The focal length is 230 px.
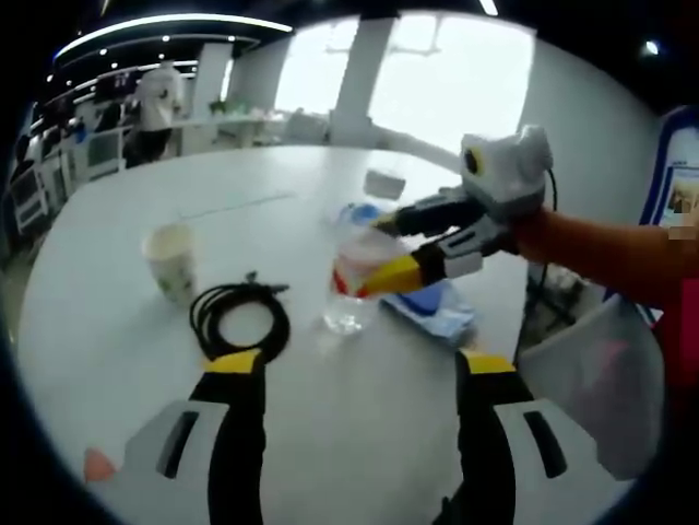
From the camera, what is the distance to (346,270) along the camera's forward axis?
0.640 feet

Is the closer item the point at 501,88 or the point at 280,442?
the point at 280,442

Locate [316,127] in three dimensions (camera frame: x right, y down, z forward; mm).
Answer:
(-488, -1490, 2343)

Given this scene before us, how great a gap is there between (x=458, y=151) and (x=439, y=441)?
246.1 cm

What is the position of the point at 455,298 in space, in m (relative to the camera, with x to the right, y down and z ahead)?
(0.147, 0.061, 0.326)

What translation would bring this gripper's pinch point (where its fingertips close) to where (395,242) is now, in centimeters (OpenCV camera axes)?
(3.4, -6.3, 7.3)

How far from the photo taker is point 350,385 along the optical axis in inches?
7.80

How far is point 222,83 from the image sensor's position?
3.430 m

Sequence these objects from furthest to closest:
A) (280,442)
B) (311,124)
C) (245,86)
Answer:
(245,86) → (311,124) → (280,442)

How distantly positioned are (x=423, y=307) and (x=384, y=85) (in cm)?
296.1

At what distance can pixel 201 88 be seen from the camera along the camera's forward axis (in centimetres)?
313.4

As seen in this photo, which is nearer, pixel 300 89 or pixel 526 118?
pixel 526 118

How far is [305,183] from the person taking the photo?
0.633m

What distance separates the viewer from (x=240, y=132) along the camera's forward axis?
3.052 m

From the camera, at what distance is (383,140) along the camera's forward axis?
2.564 metres

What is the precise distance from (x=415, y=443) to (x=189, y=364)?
0.736 feet

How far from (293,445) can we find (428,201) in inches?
10.35

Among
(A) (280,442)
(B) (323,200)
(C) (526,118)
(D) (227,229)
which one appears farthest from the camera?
(C) (526,118)

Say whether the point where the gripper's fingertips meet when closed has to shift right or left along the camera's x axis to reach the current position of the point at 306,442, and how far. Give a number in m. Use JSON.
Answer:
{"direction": "left", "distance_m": 0.040}

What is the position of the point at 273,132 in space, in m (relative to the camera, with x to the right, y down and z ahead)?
(-1.109, -1.620, 2.573)

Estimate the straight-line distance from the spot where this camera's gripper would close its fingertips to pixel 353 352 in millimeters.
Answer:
118

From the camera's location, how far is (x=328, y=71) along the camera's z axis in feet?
8.884

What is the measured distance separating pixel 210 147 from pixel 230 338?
3.159 meters

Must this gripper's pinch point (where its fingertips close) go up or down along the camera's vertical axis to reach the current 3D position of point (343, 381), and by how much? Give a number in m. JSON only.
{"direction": "down", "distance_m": 0.068}

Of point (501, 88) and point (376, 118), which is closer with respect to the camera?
point (501, 88)

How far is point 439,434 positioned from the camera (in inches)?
6.43

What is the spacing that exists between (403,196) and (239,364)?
72.0cm
